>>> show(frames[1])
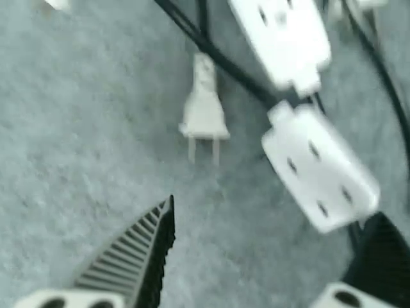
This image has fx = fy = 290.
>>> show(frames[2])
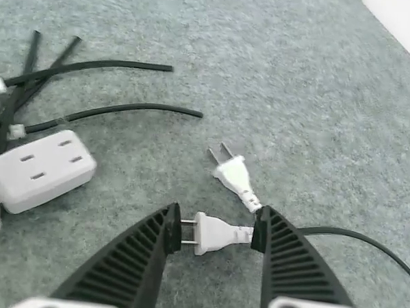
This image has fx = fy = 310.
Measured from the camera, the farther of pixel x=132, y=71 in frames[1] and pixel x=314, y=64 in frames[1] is pixel x=132, y=71 in frames[1].
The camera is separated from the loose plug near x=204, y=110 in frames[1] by 15 cm.
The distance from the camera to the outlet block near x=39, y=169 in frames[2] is 17 cm.
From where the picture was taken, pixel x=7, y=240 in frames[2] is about 17 cm away.
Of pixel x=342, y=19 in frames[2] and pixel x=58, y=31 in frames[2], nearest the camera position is pixel x=58, y=31 in frames[2].
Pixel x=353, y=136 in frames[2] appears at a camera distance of 29 cm.
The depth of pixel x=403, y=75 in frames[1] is 14 cm.
